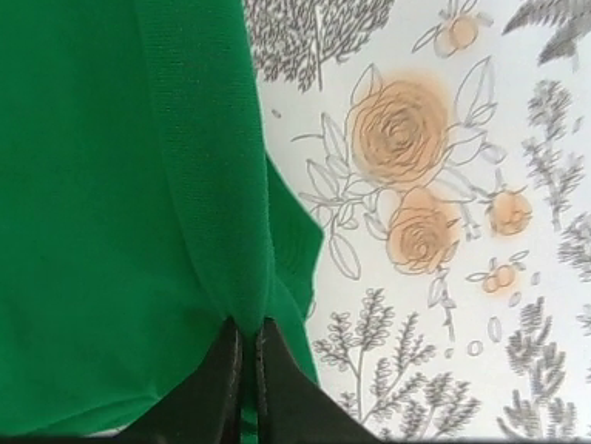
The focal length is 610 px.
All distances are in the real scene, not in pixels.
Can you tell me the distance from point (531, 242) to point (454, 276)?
0.04 m

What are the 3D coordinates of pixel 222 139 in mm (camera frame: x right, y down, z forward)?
(-18, -20, 152)

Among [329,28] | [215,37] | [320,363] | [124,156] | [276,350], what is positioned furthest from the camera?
[320,363]

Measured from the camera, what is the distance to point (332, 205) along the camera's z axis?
0.23 m

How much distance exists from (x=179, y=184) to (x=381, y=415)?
145 millimetres

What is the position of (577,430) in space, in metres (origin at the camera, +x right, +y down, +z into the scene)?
(0.127, 0.095, 0.276)

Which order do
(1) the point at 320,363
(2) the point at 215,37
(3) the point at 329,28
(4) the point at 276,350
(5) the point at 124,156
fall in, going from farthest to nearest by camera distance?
(1) the point at 320,363, (3) the point at 329,28, (5) the point at 124,156, (2) the point at 215,37, (4) the point at 276,350

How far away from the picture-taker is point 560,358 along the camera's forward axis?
0.27 m

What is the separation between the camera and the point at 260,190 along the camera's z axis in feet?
0.51

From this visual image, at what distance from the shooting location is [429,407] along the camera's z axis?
254 mm

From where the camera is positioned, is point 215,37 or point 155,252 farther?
point 155,252

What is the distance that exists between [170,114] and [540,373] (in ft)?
0.66

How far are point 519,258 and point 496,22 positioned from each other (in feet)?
0.30

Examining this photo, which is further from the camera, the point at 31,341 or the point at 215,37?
the point at 31,341

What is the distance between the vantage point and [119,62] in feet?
0.60

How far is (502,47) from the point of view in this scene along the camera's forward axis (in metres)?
0.24

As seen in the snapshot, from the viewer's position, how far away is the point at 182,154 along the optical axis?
0.507 feet

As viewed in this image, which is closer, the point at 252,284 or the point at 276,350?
the point at 276,350

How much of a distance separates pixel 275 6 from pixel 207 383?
0.495 ft

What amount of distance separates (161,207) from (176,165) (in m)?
0.04

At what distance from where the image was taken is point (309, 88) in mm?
219

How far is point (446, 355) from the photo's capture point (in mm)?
252

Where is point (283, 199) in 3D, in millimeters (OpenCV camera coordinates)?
(-5, -8, 218)
